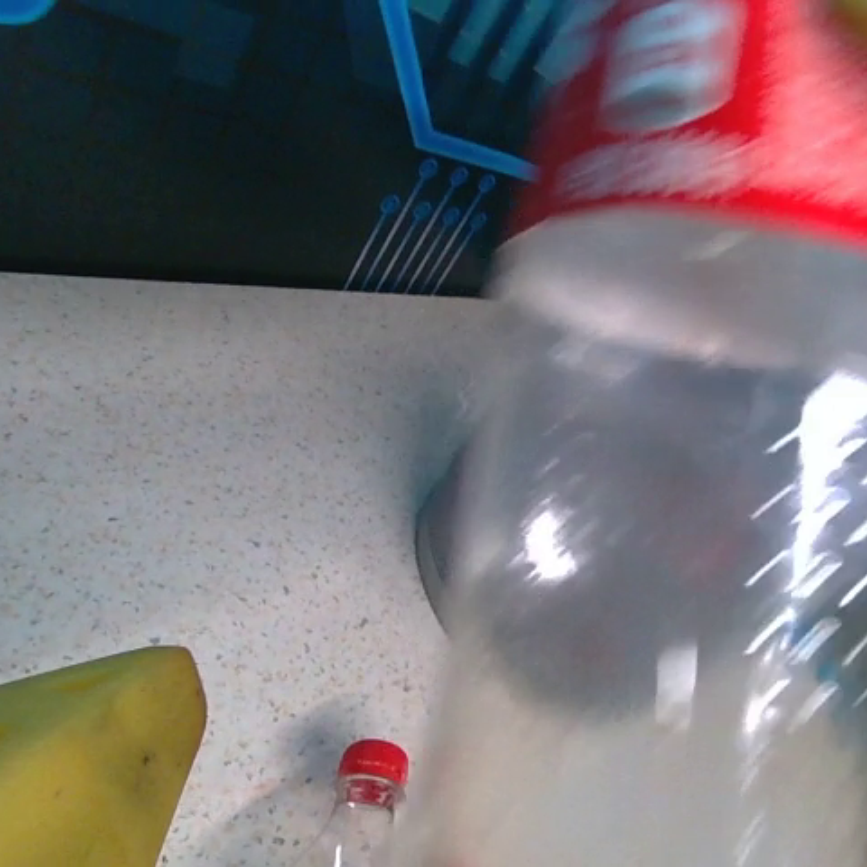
**If a hook dragged the long red-labelled bottle at x=761, y=280 horizontally until it lined up with the picture's centre, would it move left or right?
Options: right | left**
left

**Would the long red-labelled bottle at x=761, y=280 be right of centre in a horizontally flipped copy of this image?
Options: no | yes**
no

